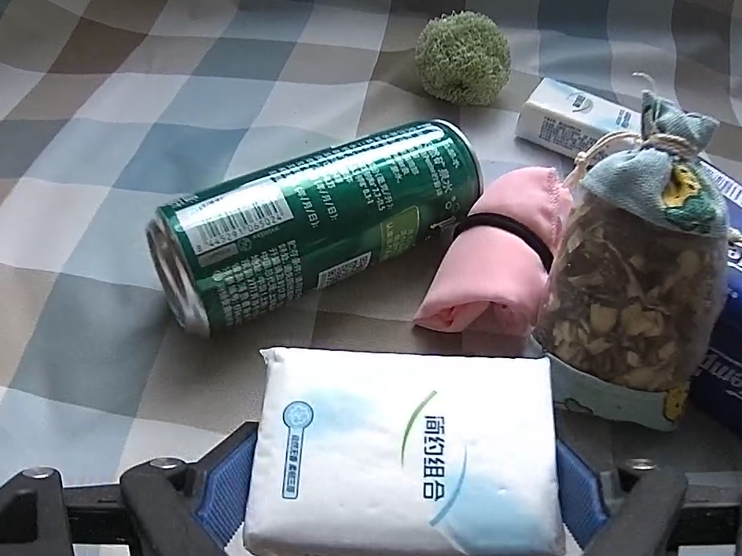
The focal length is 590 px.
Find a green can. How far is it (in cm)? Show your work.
Position in the image: (317, 233)
Endpoints: (295, 158), (341, 280)
Span in pixels = sqrt((341 - 295)**2 + (280 - 158)**2) = 130 px
Real span ~ 5.3 cm
Distance = focal length * real span / span in pixels = 590 * 5.3 / 130 = 24.1 cm
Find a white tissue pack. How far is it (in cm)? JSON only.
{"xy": [402, 454], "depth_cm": 11.8}
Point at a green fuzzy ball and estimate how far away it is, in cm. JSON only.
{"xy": [464, 59], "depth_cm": 33.5}
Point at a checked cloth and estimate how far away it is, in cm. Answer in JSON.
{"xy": [9, 162], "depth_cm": 28.7}
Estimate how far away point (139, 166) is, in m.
0.295
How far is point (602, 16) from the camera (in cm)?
44.9
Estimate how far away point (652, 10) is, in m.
0.444
